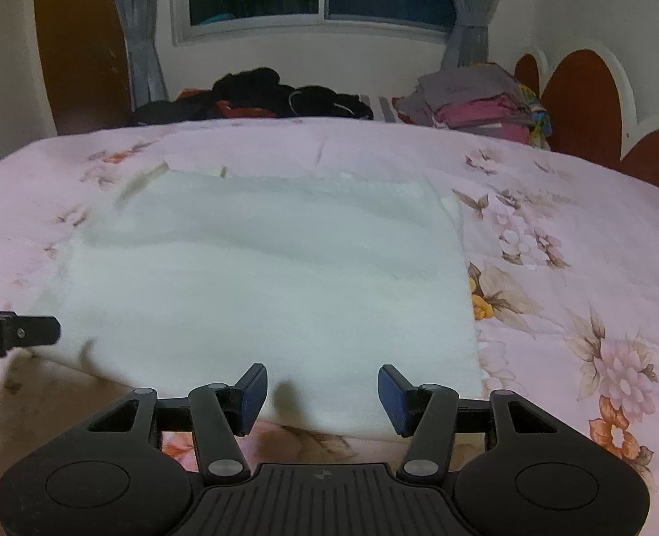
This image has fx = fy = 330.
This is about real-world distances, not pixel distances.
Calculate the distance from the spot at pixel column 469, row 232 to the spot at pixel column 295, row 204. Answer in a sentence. distance from the spot at pixel column 469, row 232 to the spot at pixel column 295, row 204 is roughly 18.1 centimetres
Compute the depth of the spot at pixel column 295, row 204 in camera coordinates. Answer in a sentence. The spot at pixel column 295, row 204 is at a depth of 33.4 centimetres.
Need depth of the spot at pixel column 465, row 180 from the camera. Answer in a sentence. The spot at pixel column 465, row 180 has a depth from the camera of 40.5 centimetres.
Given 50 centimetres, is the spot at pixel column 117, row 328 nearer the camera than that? Yes.
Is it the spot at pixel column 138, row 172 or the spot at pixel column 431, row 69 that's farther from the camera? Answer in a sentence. Given the spot at pixel column 138, row 172 and the spot at pixel column 431, row 69, the farther one from the lens is the spot at pixel column 431, row 69.
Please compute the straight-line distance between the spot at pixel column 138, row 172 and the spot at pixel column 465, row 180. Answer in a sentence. The direct distance between the spot at pixel column 138, row 172 and the spot at pixel column 465, row 180 works out to 44.5 centimetres.
